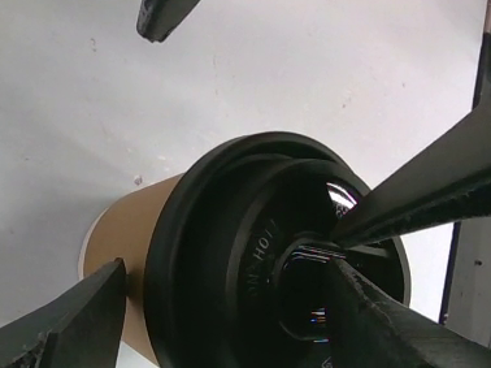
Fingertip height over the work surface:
3.0 inches.
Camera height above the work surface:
7.9 inches.
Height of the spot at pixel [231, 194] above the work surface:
3.8 inches.
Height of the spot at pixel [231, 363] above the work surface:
4.1 inches.
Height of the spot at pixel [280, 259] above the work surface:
4.1 inches.
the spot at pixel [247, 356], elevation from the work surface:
4.2 inches.
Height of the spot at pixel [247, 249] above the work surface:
4.1 inches.
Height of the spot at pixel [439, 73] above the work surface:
0.0 inches.
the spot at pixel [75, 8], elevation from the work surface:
0.0 inches.
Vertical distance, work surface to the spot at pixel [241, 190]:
3.9 inches.
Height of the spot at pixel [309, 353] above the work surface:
4.1 inches.
